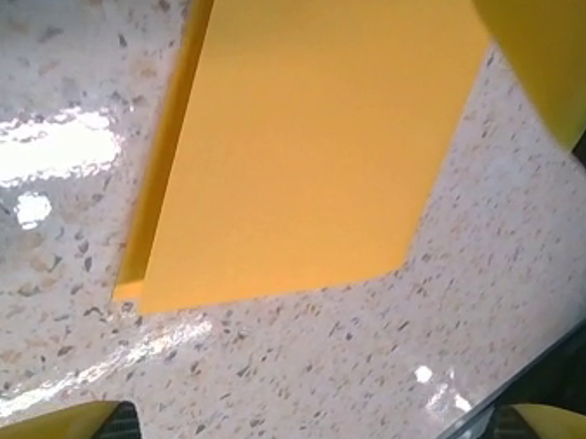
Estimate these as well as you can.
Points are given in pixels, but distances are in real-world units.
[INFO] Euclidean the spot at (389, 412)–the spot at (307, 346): 4 inches.
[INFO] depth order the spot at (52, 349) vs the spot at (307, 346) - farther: The spot at (307, 346).
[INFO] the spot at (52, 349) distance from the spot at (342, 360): 4 inches.
